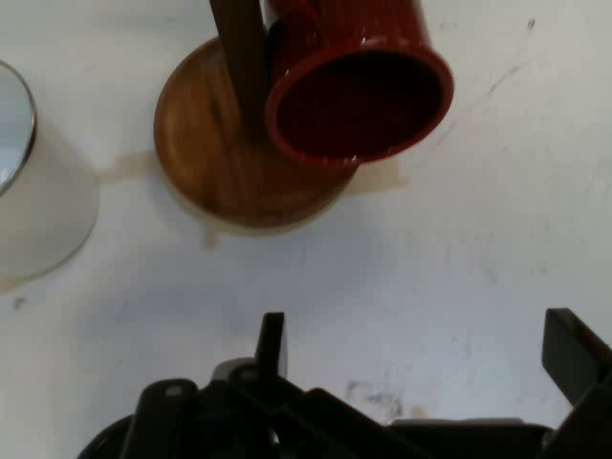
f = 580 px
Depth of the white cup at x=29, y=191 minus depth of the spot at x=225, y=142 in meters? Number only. -0.096
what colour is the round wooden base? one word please brown
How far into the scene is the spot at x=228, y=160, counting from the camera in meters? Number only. 0.387
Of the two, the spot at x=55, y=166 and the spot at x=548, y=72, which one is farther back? spot at x=548, y=72
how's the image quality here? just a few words a bit soft and grainy
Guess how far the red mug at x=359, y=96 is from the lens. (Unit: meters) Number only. 0.364
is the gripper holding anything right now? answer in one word no
